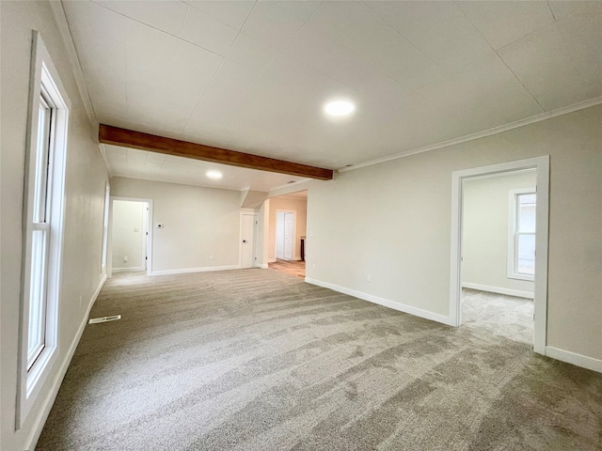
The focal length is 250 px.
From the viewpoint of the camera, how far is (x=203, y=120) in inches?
111

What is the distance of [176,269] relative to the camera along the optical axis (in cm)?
666

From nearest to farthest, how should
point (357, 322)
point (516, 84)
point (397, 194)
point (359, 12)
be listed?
point (359, 12)
point (516, 84)
point (357, 322)
point (397, 194)

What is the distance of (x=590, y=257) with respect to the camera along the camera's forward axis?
2305 mm

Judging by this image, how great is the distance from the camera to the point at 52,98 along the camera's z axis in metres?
1.61

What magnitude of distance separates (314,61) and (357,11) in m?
0.46

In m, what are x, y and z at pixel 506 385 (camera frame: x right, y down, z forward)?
(1.67, 1.31, 2.02)

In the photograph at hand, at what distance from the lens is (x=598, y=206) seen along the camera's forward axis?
227cm

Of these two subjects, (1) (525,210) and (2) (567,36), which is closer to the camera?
(2) (567,36)

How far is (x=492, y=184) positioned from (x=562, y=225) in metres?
3.41

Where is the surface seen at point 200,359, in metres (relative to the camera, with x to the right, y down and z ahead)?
(-0.94, 1.26, 2.34)

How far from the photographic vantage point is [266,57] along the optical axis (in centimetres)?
176

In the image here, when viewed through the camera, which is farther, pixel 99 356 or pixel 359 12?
pixel 99 356

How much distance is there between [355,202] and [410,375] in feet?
10.2

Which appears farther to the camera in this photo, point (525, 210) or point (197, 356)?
point (525, 210)

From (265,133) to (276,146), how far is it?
48 centimetres

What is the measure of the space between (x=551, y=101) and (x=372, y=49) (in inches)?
77.1

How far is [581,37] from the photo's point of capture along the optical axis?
60.1 inches

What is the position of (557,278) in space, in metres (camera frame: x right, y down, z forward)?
(2.56, 0.53, 2.48)

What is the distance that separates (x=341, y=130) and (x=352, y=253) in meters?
2.48

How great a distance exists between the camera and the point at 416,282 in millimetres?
3697

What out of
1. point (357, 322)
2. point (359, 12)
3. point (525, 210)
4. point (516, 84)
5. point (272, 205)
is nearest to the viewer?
point (359, 12)

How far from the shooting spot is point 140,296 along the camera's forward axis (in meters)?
4.40
